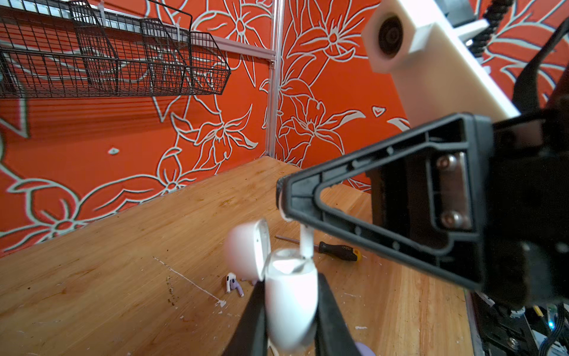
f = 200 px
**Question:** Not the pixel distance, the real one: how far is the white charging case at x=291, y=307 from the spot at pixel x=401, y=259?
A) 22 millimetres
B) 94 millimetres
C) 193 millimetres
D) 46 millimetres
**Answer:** D)

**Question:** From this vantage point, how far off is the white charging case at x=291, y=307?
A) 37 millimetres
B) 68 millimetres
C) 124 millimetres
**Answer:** B)

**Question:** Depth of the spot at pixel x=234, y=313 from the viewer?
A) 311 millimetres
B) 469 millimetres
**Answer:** A)

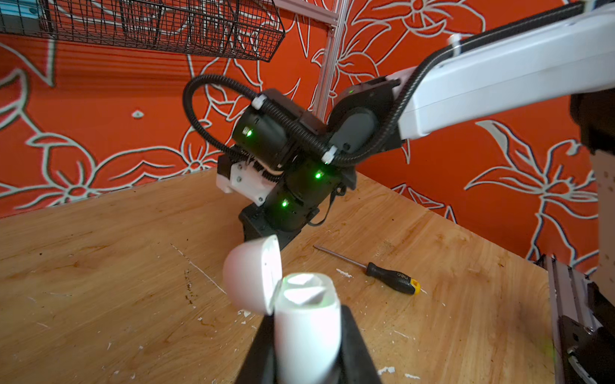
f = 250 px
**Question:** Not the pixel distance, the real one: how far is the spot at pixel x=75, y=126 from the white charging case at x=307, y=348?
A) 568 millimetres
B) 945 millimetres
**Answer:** A)

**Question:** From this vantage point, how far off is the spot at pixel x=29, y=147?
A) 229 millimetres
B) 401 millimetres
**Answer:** B)

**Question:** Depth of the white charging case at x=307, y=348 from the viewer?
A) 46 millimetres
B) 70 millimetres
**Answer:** B)

